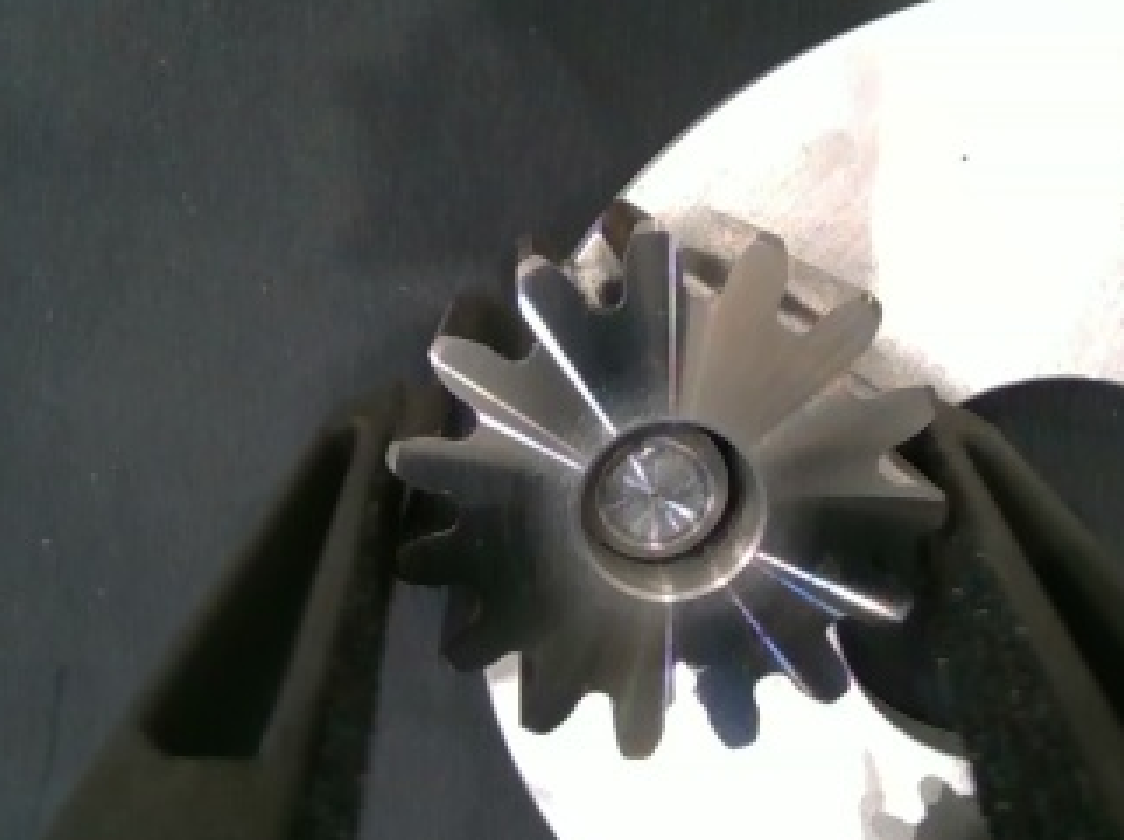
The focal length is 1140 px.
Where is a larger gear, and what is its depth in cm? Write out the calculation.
Position in the image: (663, 495)
Edge pixels: (455, 510), (901, 461)
Size in pixels = sqrt((901 - 455)^2 + (510 - 461)^2) = 449 px
True size ≈ 4.2 cm
Distance from the camera = focal length * true size / size in pixels = 1140 * 4.2 / 449 = 10.7 cm
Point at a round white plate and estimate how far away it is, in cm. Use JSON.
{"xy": [1083, 215], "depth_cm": 12.9}
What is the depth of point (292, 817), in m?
0.07
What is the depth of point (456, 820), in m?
0.16
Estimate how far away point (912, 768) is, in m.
0.15
